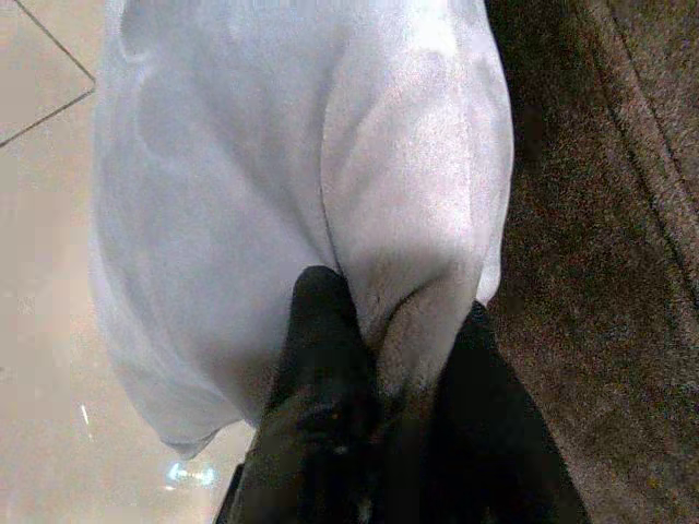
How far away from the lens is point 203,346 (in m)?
0.11

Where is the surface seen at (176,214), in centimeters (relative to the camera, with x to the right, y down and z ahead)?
(-4.3, -1.1, 10.9)

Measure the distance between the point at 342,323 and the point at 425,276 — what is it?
0.048 feet

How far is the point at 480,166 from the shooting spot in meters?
0.07

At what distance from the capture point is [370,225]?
0.07 m

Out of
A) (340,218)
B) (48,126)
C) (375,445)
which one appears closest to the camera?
(375,445)

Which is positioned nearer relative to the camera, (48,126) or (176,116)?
(176,116)

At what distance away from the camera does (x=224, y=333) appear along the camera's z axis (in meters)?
0.10

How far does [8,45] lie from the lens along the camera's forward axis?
446 mm

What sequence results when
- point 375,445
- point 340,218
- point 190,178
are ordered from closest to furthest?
point 375,445 → point 340,218 → point 190,178

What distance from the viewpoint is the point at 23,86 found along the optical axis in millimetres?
440

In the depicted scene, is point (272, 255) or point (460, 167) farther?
point (272, 255)

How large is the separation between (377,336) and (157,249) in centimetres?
7.3

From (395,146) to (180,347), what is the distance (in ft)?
0.27

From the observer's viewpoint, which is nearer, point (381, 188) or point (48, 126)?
point (381, 188)

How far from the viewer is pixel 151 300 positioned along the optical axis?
0.402 feet

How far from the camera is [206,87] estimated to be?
0.10 m

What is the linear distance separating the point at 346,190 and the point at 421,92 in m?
0.02

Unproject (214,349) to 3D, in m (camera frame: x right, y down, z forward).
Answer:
(-0.033, 0.022, 0.108)

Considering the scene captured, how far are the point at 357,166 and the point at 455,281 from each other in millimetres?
26

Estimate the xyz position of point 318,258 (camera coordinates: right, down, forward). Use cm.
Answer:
(-0.7, 0.0, 9.0)

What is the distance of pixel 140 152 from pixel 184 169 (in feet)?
0.06

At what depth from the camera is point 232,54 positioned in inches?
3.66
